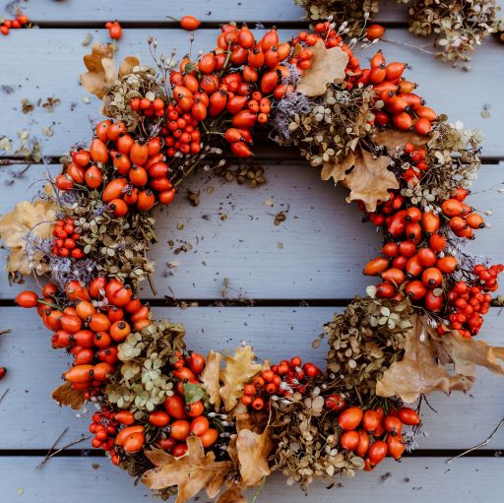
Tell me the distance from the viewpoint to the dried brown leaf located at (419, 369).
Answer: about 68.7 cm
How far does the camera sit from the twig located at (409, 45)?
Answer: about 80.3 cm
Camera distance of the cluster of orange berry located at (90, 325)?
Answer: about 68.7 cm
